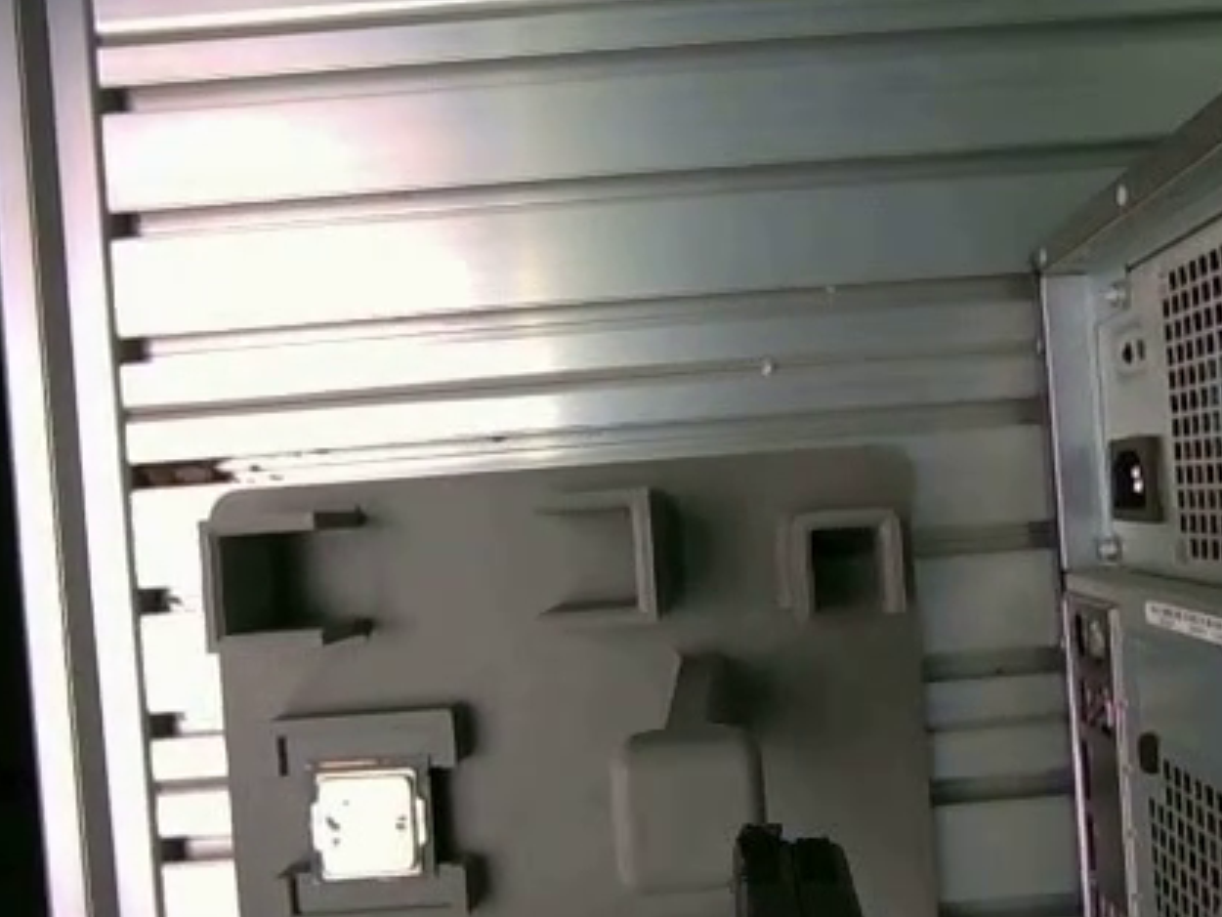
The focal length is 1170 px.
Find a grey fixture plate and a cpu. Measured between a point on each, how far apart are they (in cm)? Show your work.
Grey fixture plate: at (517, 675), depth ≈ 36.2 cm
Cpu: at (370, 824), depth ≈ 34.9 cm
Offset in the image plane ≈ 6.0 cm
Depth offset = 36.2 - 34.9 = 1.3 cm
Distance = √(offset in the image plane² + depth offset²) = √(6.0² + 1.3²) = 6.1 cm
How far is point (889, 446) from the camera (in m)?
0.37
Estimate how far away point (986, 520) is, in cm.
36.8
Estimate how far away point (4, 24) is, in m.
0.36
